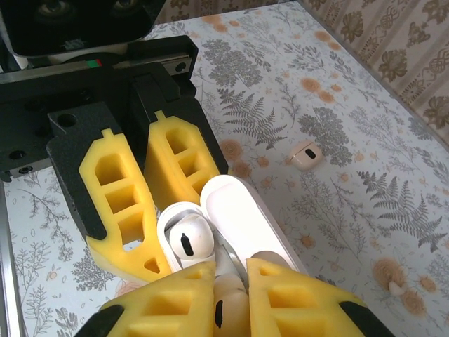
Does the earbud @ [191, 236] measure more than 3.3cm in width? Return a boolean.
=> False
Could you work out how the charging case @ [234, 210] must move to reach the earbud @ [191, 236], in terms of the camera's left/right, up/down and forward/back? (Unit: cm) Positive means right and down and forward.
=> (-1.5, 0.8, -0.6)
